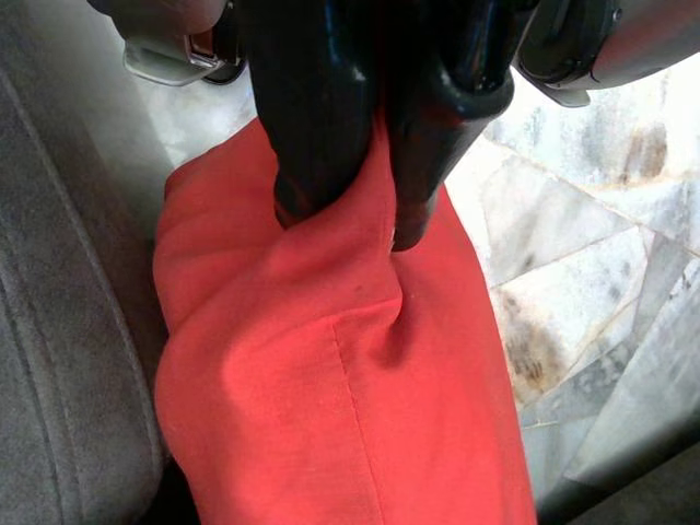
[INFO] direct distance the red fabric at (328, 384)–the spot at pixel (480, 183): 62.4 cm
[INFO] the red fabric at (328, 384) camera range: 8.1 cm
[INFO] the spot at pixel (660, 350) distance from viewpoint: 89.6 cm
